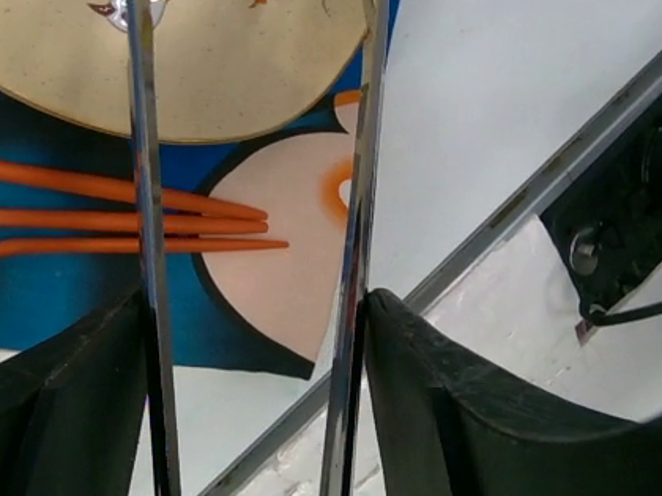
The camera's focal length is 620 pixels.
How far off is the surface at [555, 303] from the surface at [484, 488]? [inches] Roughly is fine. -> 14 inches
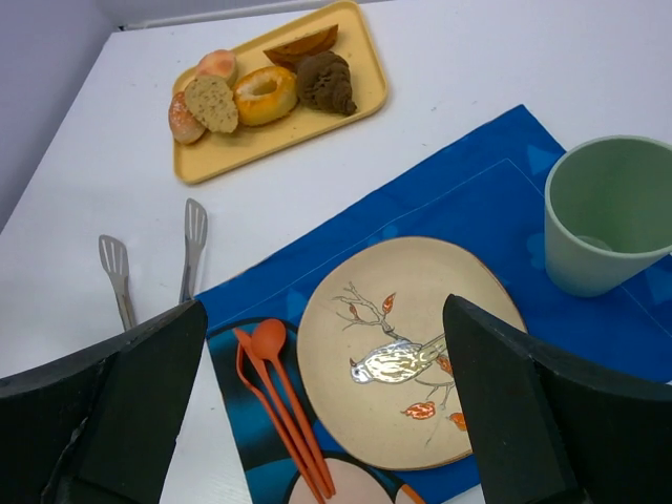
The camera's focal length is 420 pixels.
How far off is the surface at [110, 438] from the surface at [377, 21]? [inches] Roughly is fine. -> 24 inches
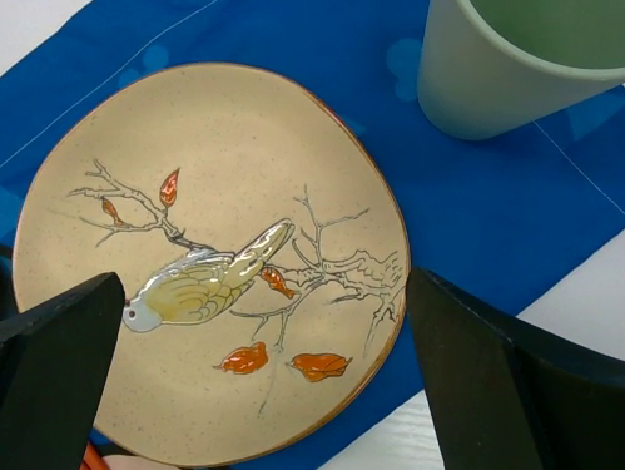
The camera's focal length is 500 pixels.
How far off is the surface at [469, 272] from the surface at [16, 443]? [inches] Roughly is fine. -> 9 inches
